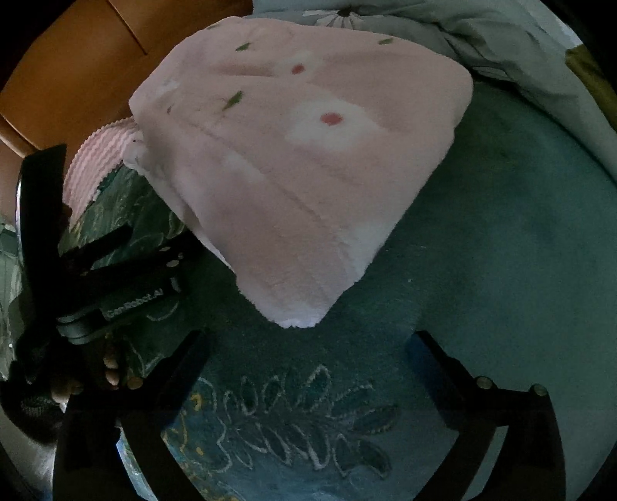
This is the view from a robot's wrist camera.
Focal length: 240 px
Q1. Depth reading at the surface at (422, 233)? Measure in centimeters.
A1. 12.2 cm

Q2. What depth would a depth sensor at the camera report for the surface at (490, 328)? Measure in centimeters.
A2. 9.4 cm

Q3. Measure the straight-line distance from the surface at (503, 242) to the surface at (209, 320). Measure in centimeters.
A3. 18.4 cm

Q4. Report the depth value at the surface at (503, 242). Measure in centimeters.
A4. 10.5 cm

